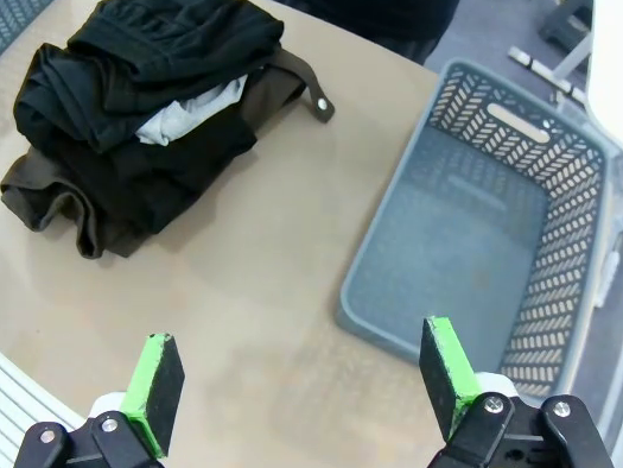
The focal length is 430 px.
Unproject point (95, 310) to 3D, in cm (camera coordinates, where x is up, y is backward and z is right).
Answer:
(-8.4, -42.7, -23.6)

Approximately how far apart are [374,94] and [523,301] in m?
0.322

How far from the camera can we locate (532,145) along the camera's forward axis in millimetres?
468

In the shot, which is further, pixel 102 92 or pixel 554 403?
pixel 102 92

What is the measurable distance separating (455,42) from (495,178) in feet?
4.971

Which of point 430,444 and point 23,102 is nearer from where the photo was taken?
point 23,102

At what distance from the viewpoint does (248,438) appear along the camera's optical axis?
40.5 centimetres

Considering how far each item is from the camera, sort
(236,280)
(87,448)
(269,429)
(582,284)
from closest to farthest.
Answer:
(87,448) → (582,284) → (269,429) → (236,280)

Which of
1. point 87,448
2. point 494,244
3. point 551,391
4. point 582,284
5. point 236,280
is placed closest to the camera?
point 87,448

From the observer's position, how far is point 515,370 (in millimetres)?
409

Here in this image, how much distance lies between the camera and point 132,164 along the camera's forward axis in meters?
0.337

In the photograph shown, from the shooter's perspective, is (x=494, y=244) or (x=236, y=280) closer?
(x=236, y=280)

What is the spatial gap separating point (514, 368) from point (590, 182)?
230 millimetres

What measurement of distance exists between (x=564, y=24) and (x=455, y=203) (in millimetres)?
1923

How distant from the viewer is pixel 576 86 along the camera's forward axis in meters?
1.758

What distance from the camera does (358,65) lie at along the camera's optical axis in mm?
553

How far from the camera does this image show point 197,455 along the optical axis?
394mm

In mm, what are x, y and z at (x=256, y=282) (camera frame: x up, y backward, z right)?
(-51, -454, -58)

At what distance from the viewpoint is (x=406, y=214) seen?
19.30 inches

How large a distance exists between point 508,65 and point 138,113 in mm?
1873

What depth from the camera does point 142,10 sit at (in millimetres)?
359

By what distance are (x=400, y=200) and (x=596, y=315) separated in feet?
4.659

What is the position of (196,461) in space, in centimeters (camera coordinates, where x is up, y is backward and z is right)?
(-23.4, -39.2, -11.9)
